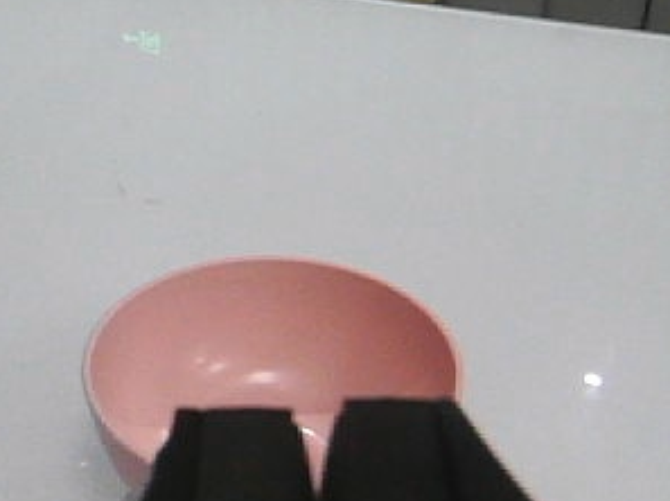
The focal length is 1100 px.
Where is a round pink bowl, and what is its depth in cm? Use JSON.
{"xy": [301, 335], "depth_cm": 45.1}
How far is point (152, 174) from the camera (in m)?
0.64
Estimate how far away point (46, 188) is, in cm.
62.1
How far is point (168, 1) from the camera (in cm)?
90.7
